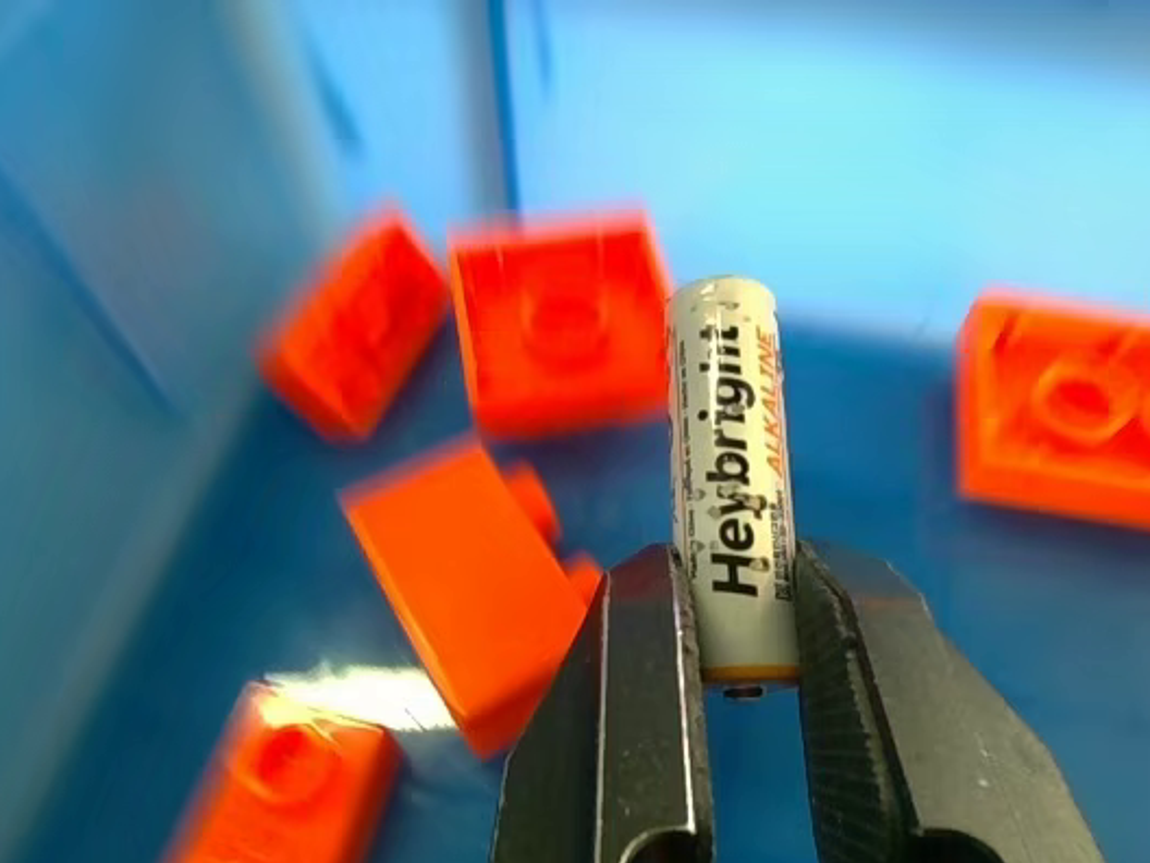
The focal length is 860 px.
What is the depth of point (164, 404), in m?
0.136
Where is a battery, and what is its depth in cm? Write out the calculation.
Pixel: (730, 463)
Endpoints: (674, 489), (787, 484)
Size in the image = √((787 − 674)² + (489 − 484)²) = 113 px
Real size ≈ 1.3 cm
Distance = focal length × real size / size in the image = 860 × 1.3 / 113 = 9.9 cm
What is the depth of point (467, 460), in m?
0.117
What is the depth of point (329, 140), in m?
0.161
